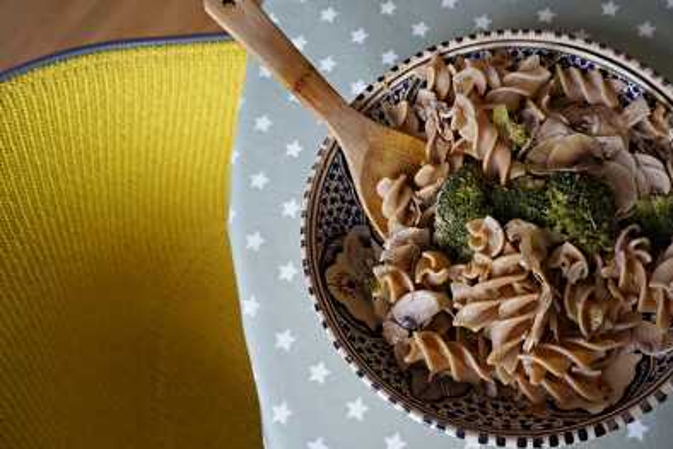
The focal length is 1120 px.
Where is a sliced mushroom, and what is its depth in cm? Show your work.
Location: (564, 154)
Endpoints: (526, 161), (600, 147)
Size in the image = sqrt((600 - 526)^2 + (161 - 147)^2) = 75 px
Physical size: about 4.6 cm
Depth = focal length * physical size / size in the image = 1120 * 4.6 / 75 = 68.7 cm
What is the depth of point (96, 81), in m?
0.840
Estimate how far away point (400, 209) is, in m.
0.722
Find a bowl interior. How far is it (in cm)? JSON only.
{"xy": [468, 400], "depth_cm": 67.8}
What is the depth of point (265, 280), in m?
0.756
